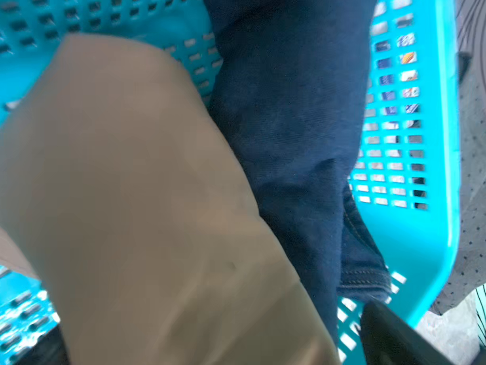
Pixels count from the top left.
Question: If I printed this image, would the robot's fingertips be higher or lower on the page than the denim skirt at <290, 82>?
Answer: In the image, the robot's fingertips appear lower than the denim skirt at <290, 82>.

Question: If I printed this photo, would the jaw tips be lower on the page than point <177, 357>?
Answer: No.

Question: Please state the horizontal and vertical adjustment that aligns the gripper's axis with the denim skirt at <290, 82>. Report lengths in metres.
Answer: The in-plane displacement from the gripper axis to the denim skirt at <290, 82> amounts to 0.029 m to the right and 0.060 m up.

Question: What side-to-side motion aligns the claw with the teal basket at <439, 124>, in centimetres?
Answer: 13.1 cm to the right, roughly.

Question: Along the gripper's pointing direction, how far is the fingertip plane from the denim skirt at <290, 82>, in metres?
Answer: Roughly 0.067 m.

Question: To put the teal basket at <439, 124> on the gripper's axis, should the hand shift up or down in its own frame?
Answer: In the gripper's own frame, the vertical direction toward the teal basket at <439, 124> is up.

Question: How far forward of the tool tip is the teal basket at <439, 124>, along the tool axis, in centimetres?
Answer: About 9.5 cm, forward only.

